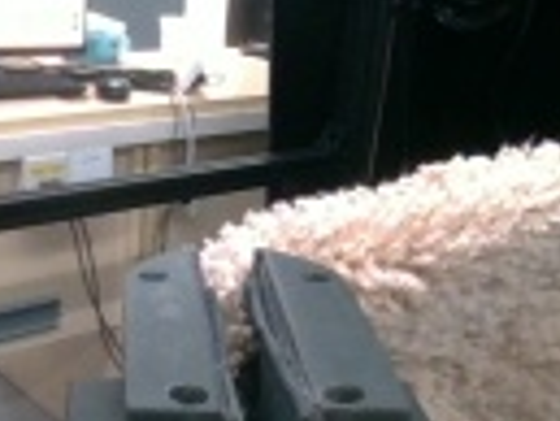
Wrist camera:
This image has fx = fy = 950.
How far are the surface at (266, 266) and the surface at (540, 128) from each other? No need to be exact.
About 5 ft, straight-line.
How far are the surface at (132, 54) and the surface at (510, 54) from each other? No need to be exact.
About 3 ft, straight-line.
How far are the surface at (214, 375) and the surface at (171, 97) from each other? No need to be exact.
About 5 ft, straight-line.
